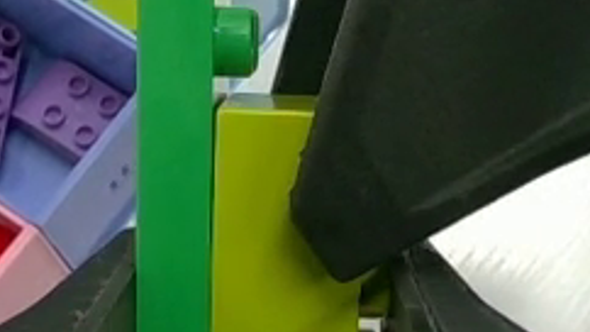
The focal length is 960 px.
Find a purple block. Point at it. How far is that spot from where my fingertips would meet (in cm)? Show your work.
Where the fingertips would meet: pixel (268, 247), depth ≈ 14.9 cm
Purple block: pixel (71, 103), depth ≈ 39.1 cm
Forward = object depth - fingertip depth = 39.1 - 14.9 = 24.2 cm
Right of the fingertips ≈ -9.1 cm
Down from the fingertips ≈ -2.8 cm
Distance = √(forward² + right² + down²) = √(24.2² + (-9.1)² + (-2.8)²) = 26.0 cm
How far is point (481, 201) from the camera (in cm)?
11.2
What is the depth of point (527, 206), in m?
0.40
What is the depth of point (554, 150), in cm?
11.0
